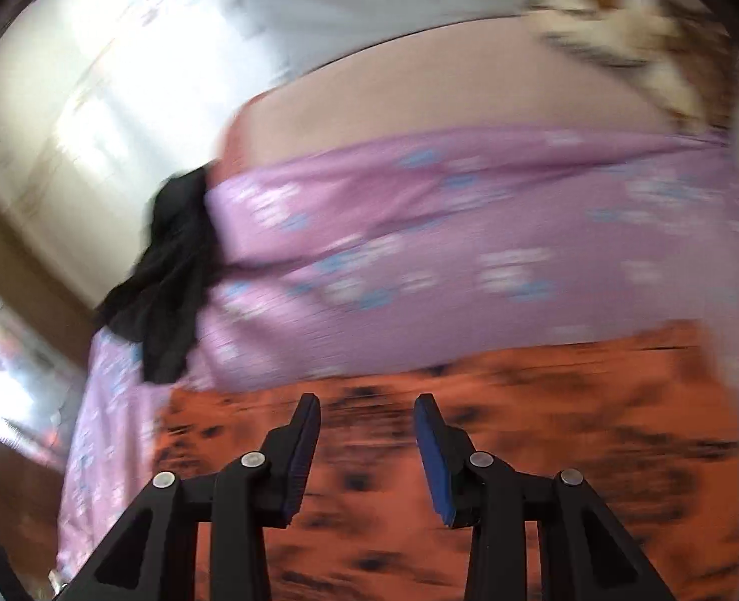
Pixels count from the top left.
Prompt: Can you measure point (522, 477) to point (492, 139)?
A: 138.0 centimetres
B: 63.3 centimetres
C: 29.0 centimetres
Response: C

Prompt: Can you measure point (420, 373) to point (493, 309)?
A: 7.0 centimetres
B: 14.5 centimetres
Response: A

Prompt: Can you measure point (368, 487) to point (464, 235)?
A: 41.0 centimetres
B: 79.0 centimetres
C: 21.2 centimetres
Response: C

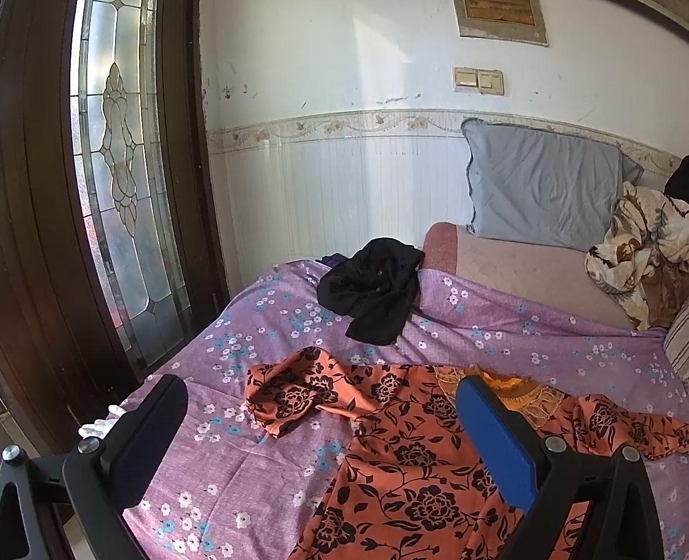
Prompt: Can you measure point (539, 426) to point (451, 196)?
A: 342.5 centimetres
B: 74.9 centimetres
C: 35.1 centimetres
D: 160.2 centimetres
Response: B

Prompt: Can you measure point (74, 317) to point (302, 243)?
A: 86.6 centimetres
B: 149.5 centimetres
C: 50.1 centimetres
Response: A

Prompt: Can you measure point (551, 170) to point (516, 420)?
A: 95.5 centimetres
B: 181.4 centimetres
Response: A

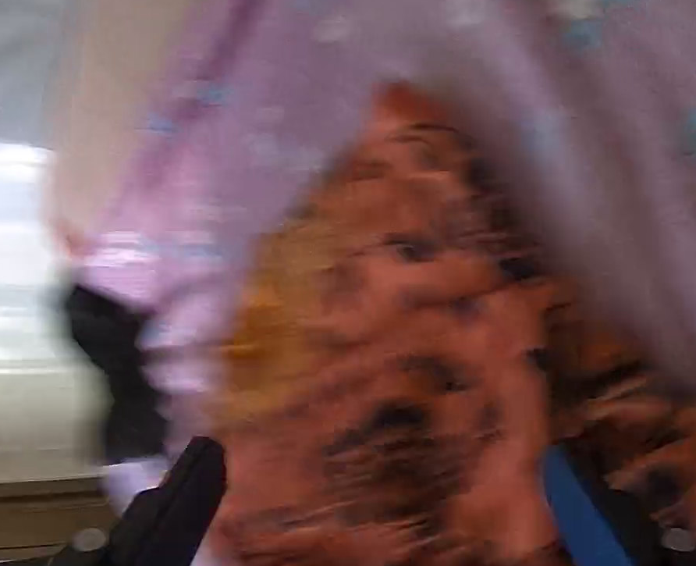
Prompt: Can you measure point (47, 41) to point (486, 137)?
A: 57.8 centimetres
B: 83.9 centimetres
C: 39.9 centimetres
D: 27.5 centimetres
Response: A

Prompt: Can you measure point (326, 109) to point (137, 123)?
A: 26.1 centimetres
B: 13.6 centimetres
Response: A

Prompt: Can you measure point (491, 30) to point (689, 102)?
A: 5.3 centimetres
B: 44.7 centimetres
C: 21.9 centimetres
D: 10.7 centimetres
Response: D

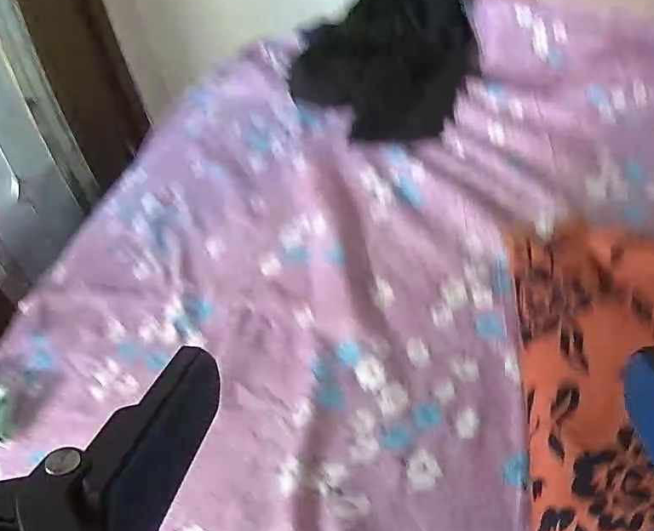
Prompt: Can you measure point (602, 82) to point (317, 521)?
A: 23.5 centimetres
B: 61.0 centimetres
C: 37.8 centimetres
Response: B

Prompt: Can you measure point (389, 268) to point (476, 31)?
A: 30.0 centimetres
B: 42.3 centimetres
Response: B

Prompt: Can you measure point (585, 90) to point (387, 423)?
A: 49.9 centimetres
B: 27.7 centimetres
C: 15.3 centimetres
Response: A

